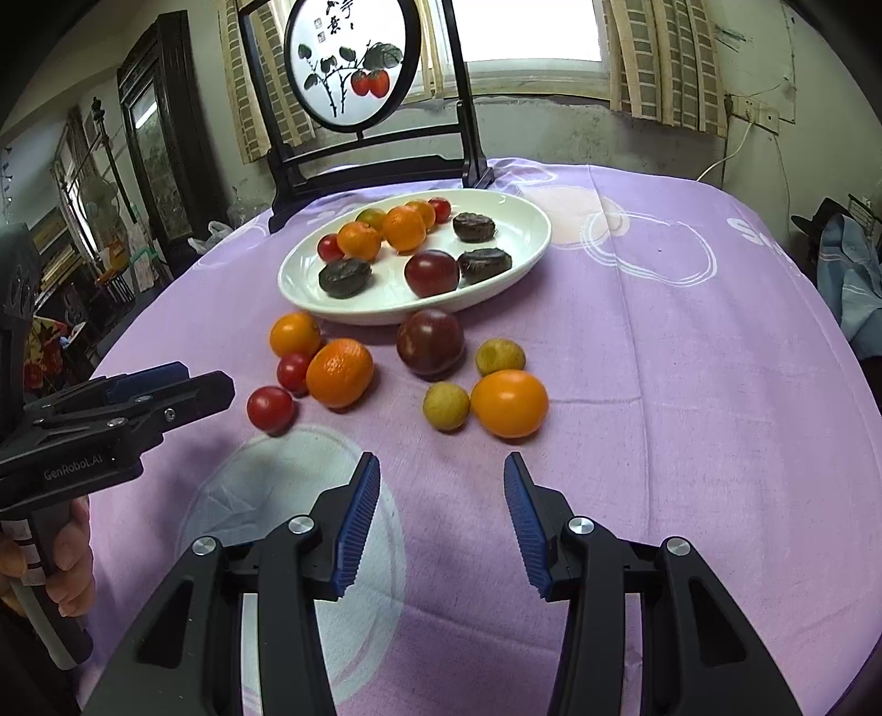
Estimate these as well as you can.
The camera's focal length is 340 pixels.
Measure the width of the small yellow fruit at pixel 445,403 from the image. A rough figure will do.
1 inch
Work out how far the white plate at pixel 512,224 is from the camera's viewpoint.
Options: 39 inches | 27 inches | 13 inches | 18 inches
13 inches
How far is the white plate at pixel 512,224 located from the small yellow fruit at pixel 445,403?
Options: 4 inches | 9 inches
9 inches
